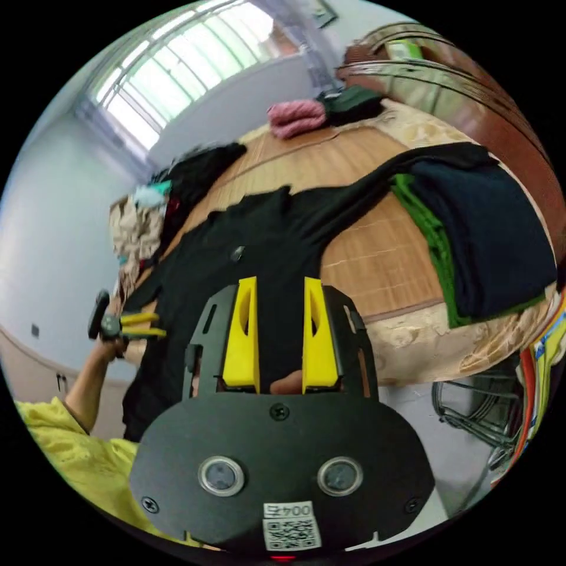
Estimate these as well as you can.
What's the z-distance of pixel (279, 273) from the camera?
It's roughly 0.372m from the lens.
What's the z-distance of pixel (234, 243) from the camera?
It's roughly 0.498m from the lens.
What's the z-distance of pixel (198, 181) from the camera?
It's roughly 0.810m from the lens.
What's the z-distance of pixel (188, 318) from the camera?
It's roughly 0.466m from the lens.
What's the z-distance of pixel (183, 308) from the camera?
It's roughly 0.497m from the lens.
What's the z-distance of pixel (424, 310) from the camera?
It's roughly 0.219m from the lens.
